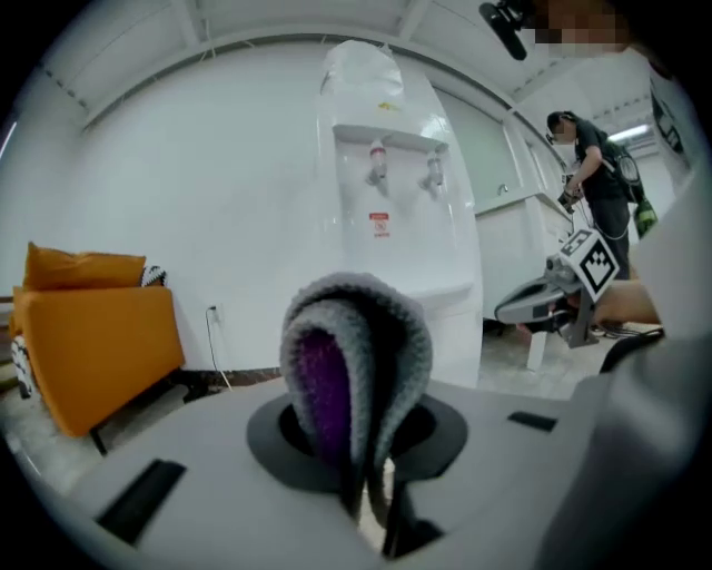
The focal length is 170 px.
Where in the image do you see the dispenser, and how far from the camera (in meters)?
[401, 224], 0.282 meters

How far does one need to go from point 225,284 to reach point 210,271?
0.327 ft

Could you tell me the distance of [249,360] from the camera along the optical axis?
0.672 m

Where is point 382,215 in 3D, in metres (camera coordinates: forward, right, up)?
(0.274, 0.048, 0.121)

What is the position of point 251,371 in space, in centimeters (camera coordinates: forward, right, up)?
(67.6, -48.8, -40.9)

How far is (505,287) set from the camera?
0.641 m

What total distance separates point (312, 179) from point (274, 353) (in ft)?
2.721

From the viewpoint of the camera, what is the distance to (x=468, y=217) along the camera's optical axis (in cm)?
28.6

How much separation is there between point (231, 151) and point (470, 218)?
1.085m

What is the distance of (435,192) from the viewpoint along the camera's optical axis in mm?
296

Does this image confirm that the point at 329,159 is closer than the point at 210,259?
Yes

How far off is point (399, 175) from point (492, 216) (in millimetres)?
706

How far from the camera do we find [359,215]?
0.866 feet

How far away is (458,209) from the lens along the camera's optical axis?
294 mm

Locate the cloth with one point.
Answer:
(354, 367)

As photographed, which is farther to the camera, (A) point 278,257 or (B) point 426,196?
(A) point 278,257

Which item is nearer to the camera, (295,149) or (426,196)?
(426,196)

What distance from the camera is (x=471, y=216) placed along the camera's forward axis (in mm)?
286

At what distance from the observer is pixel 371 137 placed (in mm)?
243
